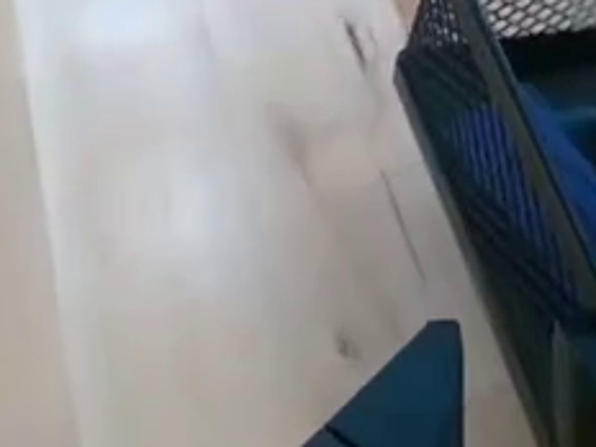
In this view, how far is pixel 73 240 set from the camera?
0.18 metres

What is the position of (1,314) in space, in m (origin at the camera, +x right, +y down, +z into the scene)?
(-0.058, 0.018, 0.179)

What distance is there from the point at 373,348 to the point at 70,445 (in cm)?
5.9

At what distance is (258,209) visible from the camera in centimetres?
17.9

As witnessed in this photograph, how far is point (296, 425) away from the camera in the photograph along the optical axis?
0.16 metres

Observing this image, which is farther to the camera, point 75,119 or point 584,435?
point 75,119

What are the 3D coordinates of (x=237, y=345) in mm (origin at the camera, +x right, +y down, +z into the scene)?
(-11, 24, 168)

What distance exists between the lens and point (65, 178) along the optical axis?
189mm

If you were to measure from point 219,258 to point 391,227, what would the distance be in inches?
1.40

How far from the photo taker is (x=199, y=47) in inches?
7.80

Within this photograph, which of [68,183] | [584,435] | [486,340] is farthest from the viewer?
[68,183]

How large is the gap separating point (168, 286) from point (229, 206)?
0.02m

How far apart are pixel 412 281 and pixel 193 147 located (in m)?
0.06

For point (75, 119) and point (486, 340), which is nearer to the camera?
point (486, 340)

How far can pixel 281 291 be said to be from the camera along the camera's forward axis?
17.1 cm

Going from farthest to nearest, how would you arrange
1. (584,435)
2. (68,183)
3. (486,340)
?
(68,183) → (486,340) → (584,435)

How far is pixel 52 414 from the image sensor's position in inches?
6.63

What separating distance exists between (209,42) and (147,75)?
16 millimetres

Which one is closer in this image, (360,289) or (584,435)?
(584,435)

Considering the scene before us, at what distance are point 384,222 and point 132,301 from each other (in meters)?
0.05

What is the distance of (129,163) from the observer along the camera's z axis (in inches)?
7.43

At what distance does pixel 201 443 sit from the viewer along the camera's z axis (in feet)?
0.53

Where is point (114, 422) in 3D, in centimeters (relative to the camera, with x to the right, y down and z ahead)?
(-3.3, 3.7, 16.6)
